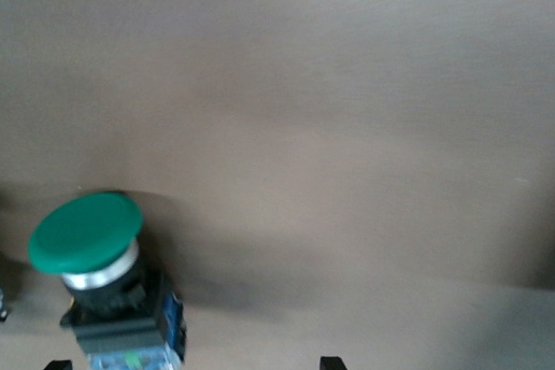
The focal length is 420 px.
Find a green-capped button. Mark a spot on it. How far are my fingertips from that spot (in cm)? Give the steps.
Where the fingertips would meet: at (198, 367), depth: about 16.4 cm
Green-capped button: at (84, 235), depth: about 13.7 cm
Forward = object depth - fingertip depth = 13.7 - 16.4 = -2.7 cm
Right of the fingertips: about -3.6 cm
Down from the fingertips: about -5.4 cm
Distance = sqrt(forward^2 + right^2 + down^2) = sqrt((-2.7)^2 + (-3.6)^2 + (-5.4)^2) = 7.0 cm
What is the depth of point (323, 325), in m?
0.192
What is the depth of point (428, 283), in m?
0.178
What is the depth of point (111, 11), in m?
0.121
